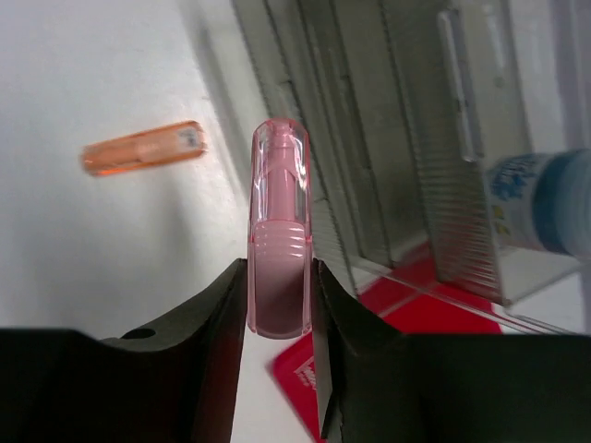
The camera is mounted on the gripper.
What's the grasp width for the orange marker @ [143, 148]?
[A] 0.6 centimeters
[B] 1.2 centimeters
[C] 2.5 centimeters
[C]
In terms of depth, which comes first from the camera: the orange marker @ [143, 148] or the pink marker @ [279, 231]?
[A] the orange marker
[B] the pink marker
[B]
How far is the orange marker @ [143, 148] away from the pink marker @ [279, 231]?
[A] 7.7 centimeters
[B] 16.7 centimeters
[B]
